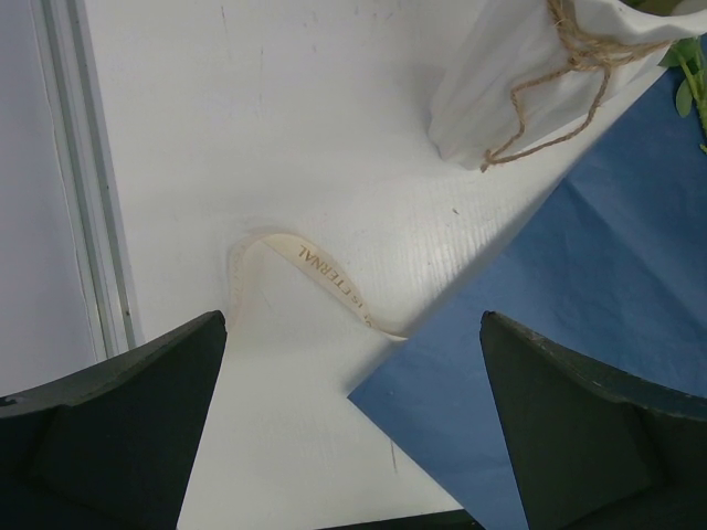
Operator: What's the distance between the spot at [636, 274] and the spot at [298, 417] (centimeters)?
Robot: 32.5 centimeters
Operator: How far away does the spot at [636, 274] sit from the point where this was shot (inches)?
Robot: 14.8 inches
